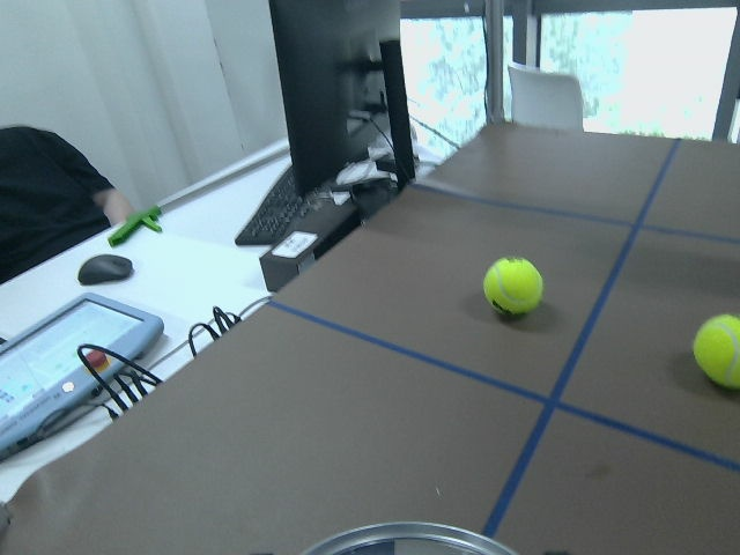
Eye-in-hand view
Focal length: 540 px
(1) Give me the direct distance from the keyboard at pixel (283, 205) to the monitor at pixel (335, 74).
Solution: 35.5 cm
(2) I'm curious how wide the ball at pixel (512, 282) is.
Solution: 6.8 cm
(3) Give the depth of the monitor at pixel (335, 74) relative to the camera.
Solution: 97.9 cm
